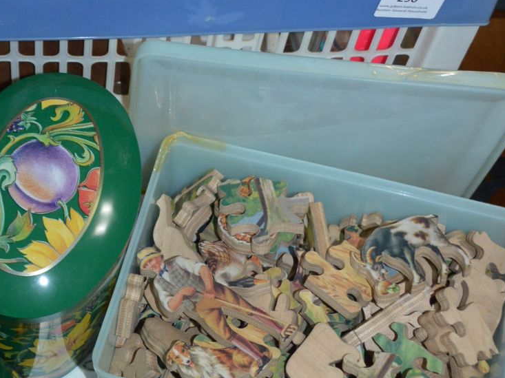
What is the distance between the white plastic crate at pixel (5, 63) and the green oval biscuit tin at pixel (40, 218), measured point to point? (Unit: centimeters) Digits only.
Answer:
13.5
